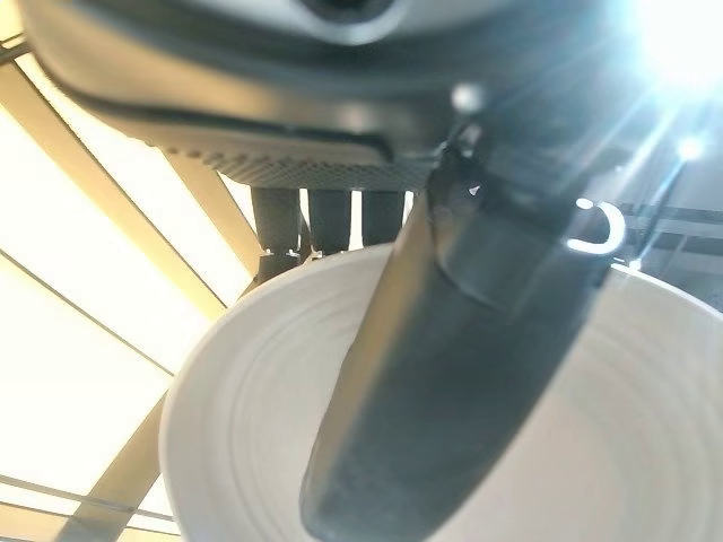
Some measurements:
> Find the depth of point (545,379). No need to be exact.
Approximately 3in.
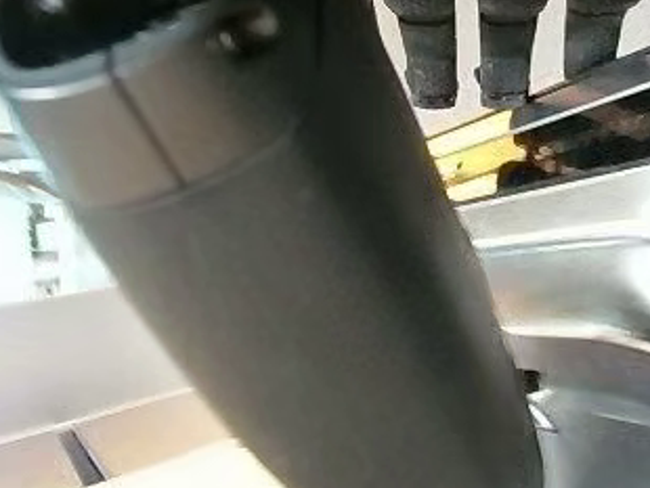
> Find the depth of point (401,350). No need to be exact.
Approximately 3in.
